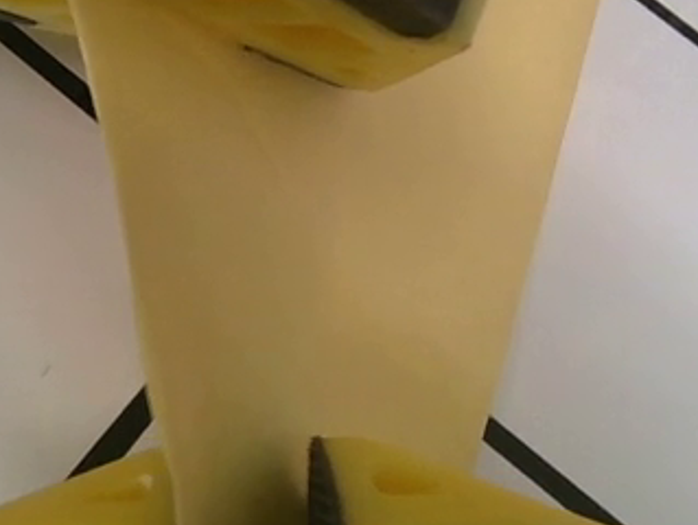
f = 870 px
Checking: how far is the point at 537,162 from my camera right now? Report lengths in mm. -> 154 millimeters
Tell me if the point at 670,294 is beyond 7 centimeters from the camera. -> yes
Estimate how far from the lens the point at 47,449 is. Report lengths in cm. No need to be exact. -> 11 centimeters
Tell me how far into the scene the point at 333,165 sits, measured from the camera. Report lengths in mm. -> 119 millimeters
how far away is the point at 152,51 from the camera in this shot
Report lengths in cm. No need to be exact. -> 7 centimeters
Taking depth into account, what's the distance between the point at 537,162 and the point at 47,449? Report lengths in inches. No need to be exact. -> 4 inches
